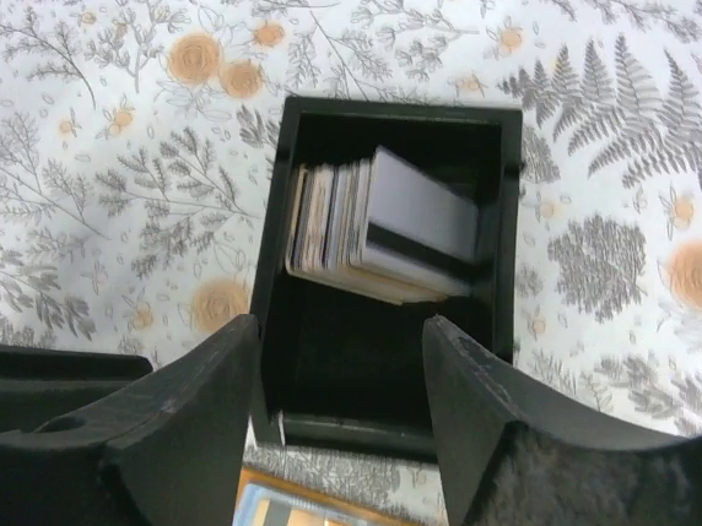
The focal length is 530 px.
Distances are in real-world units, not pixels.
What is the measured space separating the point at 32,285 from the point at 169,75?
0.17 meters

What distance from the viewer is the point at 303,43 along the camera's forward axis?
1.211 ft

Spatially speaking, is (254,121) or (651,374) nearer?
(651,374)

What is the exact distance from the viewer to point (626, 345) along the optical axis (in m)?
0.31

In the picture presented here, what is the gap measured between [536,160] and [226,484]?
0.29 meters

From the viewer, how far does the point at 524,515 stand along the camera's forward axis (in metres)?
0.07

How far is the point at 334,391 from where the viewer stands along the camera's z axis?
1.025 ft

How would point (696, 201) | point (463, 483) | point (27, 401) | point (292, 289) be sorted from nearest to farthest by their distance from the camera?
1. point (463, 483)
2. point (27, 401)
3. point (292, 289)
4. point (696, 201)

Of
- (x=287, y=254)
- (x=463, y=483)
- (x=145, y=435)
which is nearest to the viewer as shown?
(x=145, y=435)

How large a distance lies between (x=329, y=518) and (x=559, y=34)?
336mm

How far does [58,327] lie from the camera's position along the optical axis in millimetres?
337

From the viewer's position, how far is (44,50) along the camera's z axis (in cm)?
38.7

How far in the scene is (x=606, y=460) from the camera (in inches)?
1.85

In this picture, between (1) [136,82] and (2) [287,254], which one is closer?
(2) [287,254]

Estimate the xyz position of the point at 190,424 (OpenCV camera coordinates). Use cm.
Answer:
(-2.6, 2.6, 8.6)

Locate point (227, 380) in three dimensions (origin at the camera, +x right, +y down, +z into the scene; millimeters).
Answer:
(-26, 25, 112)

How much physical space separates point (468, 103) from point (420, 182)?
98 mm

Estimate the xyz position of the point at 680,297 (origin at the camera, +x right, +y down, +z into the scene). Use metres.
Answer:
(0.192, 0.020, 0.310)

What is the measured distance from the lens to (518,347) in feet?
1.02

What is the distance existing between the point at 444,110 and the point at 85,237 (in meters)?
0.25

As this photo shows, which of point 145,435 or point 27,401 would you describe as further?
point 27,401

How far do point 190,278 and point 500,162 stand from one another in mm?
200

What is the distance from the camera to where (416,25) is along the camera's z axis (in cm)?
36.5
